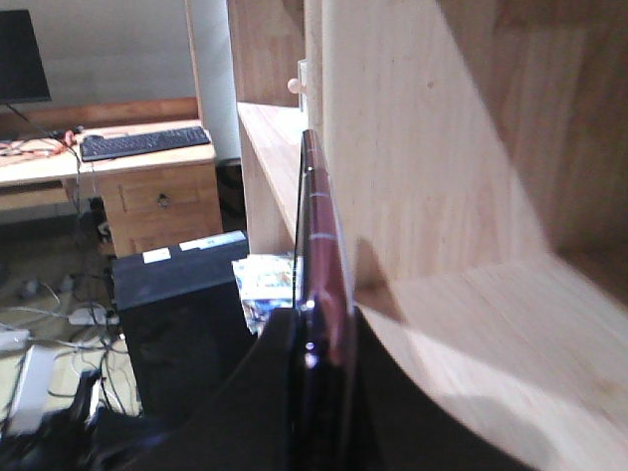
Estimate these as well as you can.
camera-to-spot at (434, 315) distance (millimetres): 364
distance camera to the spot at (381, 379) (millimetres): 84
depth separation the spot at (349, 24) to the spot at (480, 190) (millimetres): 79
